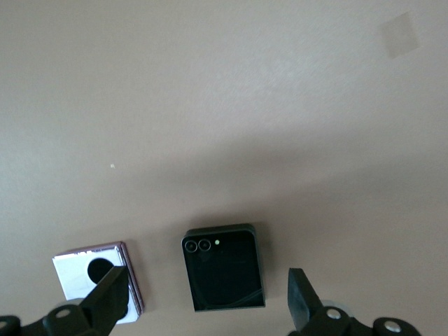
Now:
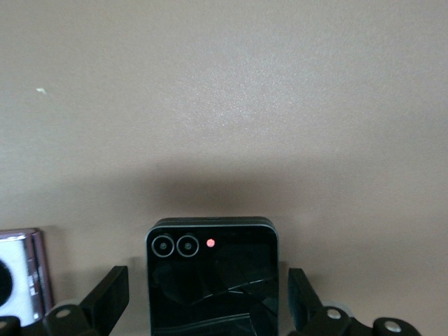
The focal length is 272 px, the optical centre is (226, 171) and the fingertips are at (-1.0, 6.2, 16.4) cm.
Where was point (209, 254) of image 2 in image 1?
[217, 248]
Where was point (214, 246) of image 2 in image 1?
[219, 243]
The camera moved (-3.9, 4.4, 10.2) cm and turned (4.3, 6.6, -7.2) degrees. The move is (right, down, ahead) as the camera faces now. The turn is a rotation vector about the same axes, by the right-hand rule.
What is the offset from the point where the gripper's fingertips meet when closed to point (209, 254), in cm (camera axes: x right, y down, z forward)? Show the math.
Match in image 1: (217, 248)
Lens distortion: small
Without the rotation = (217, 248) rotated by (-4.3, -6.6, 7.2) degrees = (174, 268)
Shift in x = 174 - 209 = -35 px
Pixels from centre = 174 - 226 = -52 px
Depth = (focal length * move right - pixels from centre * move ahead) / shift = (272 * (-3.9) - (-52) * 10.2) / (-35) = (-1060.8 - (-530.4)) / (-35) = -530.4 / (-35) = 15.2 cm
Right of the camera = (x - centre x) * depth / focal length = (209 - 226) * 15.2 / 272 = -0.9 cm
Down from the camera = (y - centre y) * depth / focal length = (254 - 171) * 15.2 / 272 = 4.6 cm
From the fingertips = (right, down, depth) - fingertips = (-0.9, 4.6, 15.2) - (-1.0, 6.2, 16.4) = (0.1, -1.6, -1.2) cm
Between the fingers? maybe
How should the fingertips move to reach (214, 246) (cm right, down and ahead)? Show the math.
Match in image 1: (219, 243)
Lens distortion: small
Without the rotation = (219, 243) rotated by (-4.3, -6.6, 7.2) degrees = (176, 263)
Shift in x = 176 - 214 = -38 px
Pixels from centre = 176 - 226 = -50 px
Depth = (focal length * move right - pixels from centre * move ahead) / shift = (272 * (-3.9) - (-50) * 10.2) / (-38) = (-1060.8 - (-510)) / (-38) = -550.8 / (-38) = 14.5 cm
Right of the camera = (x - centre x) * depth / focal length = (214 - 226) * 14.5 / 272 = -0.6 cm
Down from the camera = (y - centre y) * depth / focal length = (246 - 171) * 14.5 / 272 = 4.0 cm
From the fingertips = (right, down, depth) - fingertips = (-0.6, 4.0, 14.5) - (-1.0, 6.2, 16.4) = (0.4, -2.2, -1.9) cm
Between the fingers? no
